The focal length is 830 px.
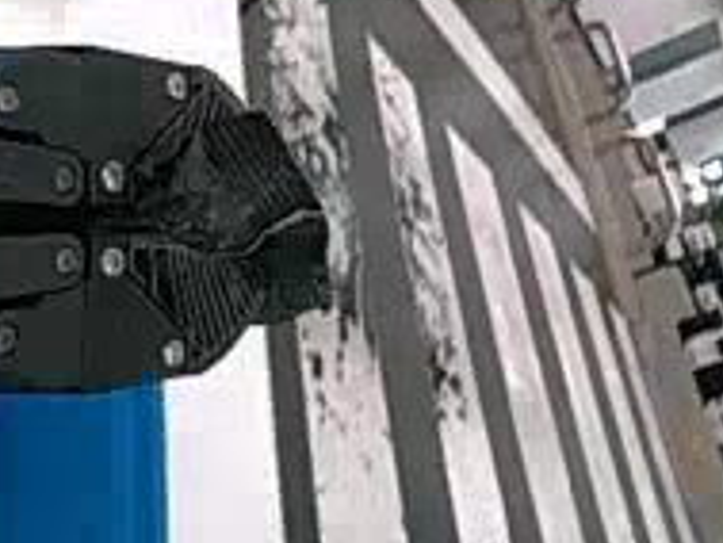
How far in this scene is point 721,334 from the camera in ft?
28.848

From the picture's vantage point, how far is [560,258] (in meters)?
5.205

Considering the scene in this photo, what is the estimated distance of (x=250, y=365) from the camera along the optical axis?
1.723 ft

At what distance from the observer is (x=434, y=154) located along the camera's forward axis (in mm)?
3645

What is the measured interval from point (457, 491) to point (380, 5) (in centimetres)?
218.8

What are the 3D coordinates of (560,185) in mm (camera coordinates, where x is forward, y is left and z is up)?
(6160, -1512, 653)

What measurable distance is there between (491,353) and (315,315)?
130.3 centimetres

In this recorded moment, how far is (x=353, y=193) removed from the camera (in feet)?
8.982

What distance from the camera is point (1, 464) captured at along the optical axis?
0.326m

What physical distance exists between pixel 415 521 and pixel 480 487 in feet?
1.721

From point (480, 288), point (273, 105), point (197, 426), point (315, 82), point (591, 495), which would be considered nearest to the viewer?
point (197, 426)

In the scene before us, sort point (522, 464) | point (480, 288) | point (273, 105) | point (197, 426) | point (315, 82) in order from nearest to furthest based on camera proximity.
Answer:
point (197, 426)
point (273, 105)
point (315, 82)
point (522, 464)
point (480, 288)

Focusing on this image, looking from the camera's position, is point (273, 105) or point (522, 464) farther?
point (522, 464)

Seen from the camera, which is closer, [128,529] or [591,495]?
[128,529]

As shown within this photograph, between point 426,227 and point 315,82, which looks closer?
point 315,82

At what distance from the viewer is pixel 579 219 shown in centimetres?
646.8

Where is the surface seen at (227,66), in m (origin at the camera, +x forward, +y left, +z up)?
(0.643, 0.096, 0.153)

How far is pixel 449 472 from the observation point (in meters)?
2.603

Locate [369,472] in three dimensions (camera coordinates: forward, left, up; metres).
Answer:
(2.190, -0.031, -0.508)

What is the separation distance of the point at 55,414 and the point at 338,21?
3006 millimetres

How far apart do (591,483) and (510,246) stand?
123.8 centimetres

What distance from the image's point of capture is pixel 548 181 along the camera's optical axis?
19.264 feet

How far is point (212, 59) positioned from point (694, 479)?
22.311 ft
